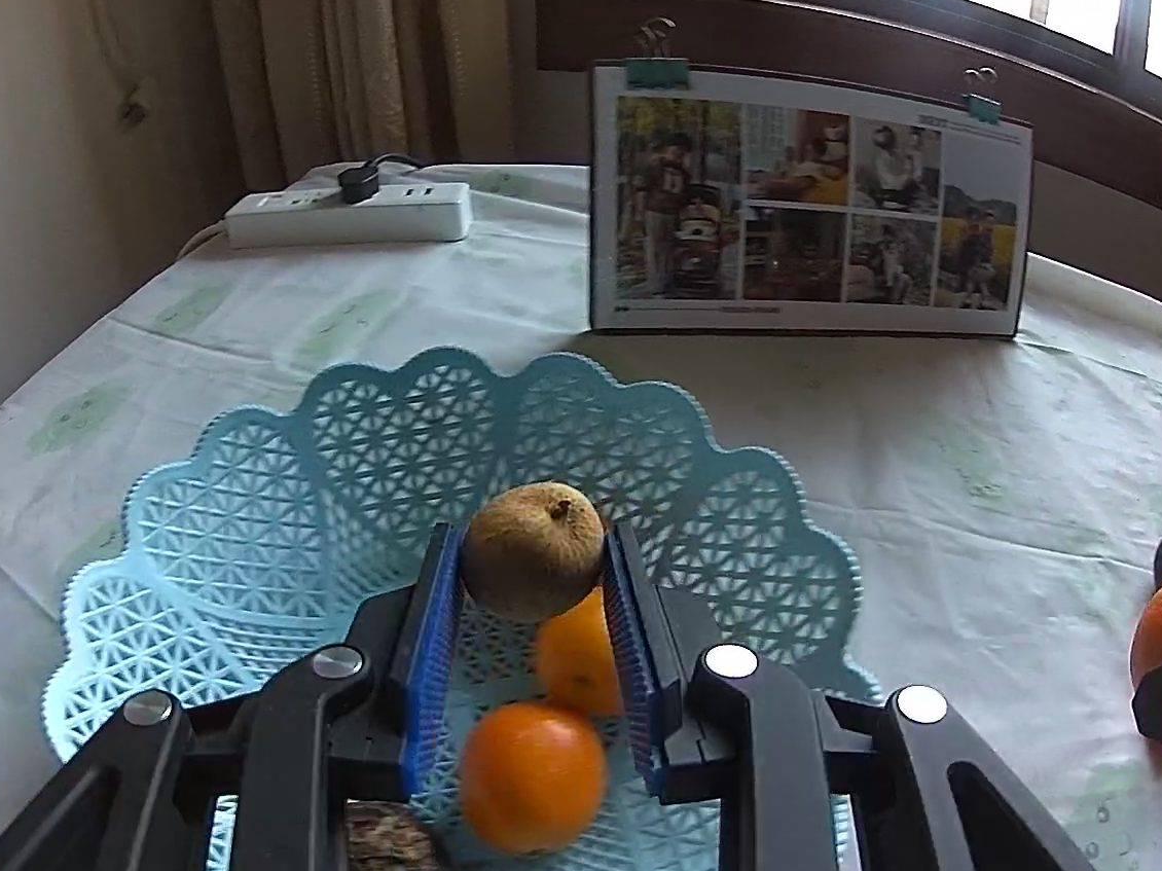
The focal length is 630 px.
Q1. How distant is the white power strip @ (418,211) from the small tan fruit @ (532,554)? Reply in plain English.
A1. Roughly 35.7 cm.

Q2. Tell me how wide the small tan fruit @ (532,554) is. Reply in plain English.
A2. I'd estimate 2.6 cm.

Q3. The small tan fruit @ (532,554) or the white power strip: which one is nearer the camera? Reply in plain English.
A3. The small tan fruit.

